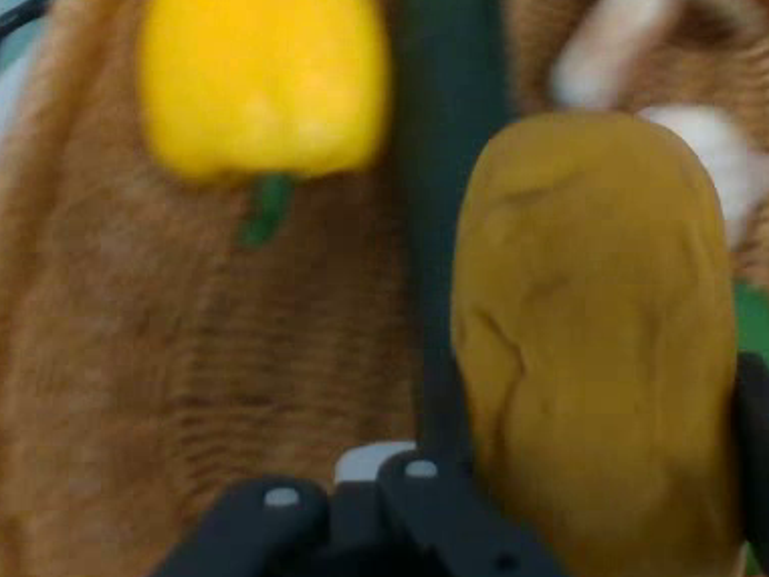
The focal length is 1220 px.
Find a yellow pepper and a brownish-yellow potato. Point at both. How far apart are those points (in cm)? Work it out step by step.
Yellow pepper: at (263, 55), depth ≈ 34.4 cm
Brownish-yellow potato: at (592, 345), depth ≈ 17.0 cm
Difference in the image plane ≈ 9.7 cm
Depth difference = 34.4 - 17.0 = 17.4 cm
Total distance = √(difference in the image plane² + depth difference²) = √(9.7² + 17.4²) = 19.9 cm
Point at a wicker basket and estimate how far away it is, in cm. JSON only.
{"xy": [87, 384], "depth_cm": 37.2}
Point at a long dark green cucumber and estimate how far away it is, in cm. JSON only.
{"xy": [447, 43], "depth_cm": 37.3}
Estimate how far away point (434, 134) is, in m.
0.360
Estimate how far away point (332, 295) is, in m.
0.394
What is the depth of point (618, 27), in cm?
37.9
